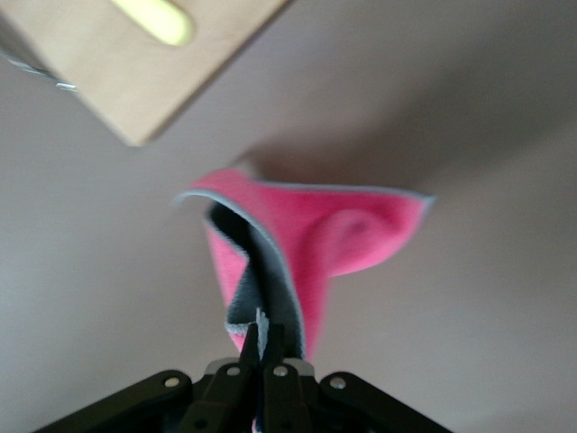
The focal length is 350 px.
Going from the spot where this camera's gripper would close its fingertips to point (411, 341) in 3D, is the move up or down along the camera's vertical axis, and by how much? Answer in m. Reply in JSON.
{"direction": "down", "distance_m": 0.069}

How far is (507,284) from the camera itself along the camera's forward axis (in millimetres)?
328

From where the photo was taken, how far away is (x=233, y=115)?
272mm

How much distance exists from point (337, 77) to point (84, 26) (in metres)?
0.180

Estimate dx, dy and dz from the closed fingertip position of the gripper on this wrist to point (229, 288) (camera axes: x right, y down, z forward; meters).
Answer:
(-0.046, 0.005, 0.157)

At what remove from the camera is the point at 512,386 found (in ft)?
1.264

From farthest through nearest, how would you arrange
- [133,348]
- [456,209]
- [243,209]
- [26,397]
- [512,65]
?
[26,397] > [133,348] > [456,209] > [512,65] > [243,209]

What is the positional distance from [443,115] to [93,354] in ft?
1.415

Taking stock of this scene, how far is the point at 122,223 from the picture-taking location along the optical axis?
12.49 inches

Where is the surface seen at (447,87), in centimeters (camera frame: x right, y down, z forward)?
(11.6, -9.7, 25.6)

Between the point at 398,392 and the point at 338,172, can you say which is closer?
the point at 338,172

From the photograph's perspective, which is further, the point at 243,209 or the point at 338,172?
the point at 338,172

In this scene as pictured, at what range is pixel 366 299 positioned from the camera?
341 millimetres

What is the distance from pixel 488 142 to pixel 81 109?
322mm

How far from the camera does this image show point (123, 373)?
1.322 feet

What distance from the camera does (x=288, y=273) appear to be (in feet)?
0.568

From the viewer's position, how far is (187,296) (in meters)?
0.350

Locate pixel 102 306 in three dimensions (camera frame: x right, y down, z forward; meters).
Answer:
(-0.196, 0.092, 0.361)

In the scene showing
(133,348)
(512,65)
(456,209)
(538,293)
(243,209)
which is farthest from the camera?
(133,348)

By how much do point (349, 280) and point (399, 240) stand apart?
0.065 meters

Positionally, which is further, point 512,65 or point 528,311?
point 528,311

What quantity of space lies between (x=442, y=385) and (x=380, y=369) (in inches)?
2.94

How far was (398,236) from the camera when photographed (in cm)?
29.4

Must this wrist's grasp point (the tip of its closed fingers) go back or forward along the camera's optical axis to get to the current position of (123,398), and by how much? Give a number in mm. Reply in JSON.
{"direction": "back", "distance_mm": 62}

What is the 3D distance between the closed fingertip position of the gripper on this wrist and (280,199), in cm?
13.9

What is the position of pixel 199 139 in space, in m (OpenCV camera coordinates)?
(-0.073, -0.063, 0.281)

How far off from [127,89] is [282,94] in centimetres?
11.4
